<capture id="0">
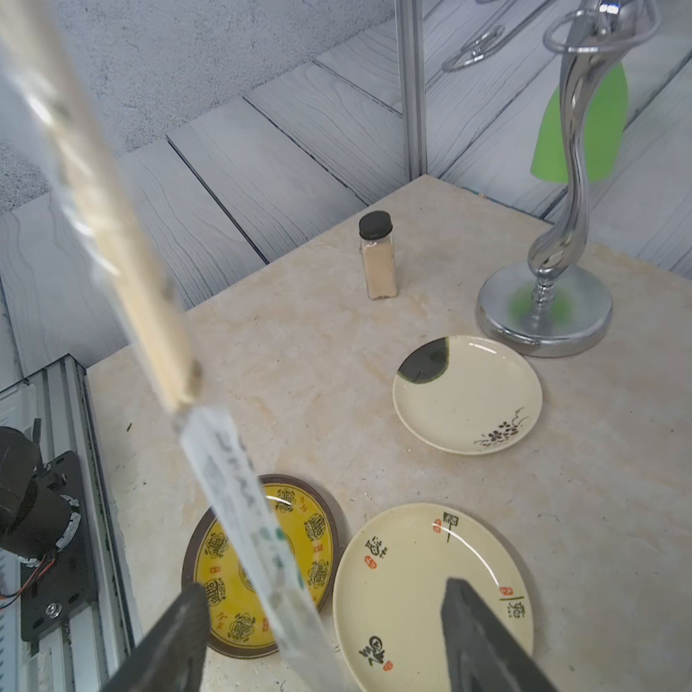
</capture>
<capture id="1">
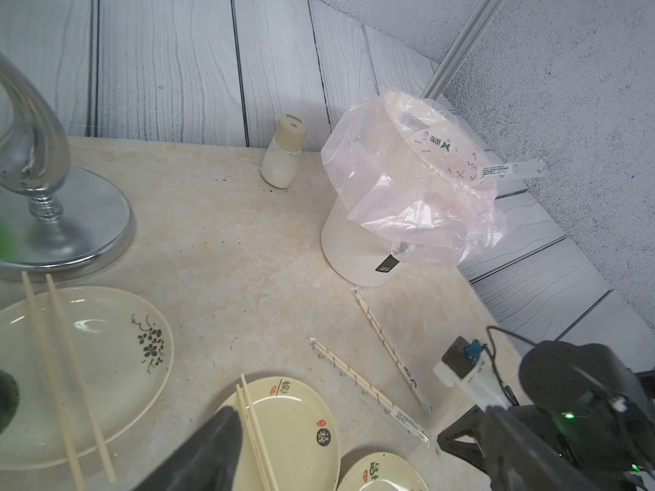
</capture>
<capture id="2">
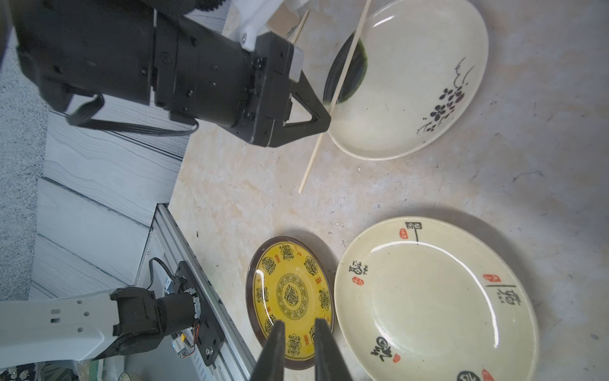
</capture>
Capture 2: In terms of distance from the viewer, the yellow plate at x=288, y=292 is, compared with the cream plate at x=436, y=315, farther.
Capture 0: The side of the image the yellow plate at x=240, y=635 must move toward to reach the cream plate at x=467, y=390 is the right.
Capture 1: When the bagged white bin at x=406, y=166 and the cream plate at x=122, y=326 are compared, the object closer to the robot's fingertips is the bagged white bin.
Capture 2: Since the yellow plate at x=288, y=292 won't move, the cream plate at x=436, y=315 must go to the left in the image to meet it.
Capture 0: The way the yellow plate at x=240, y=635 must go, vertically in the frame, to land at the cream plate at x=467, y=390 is up.
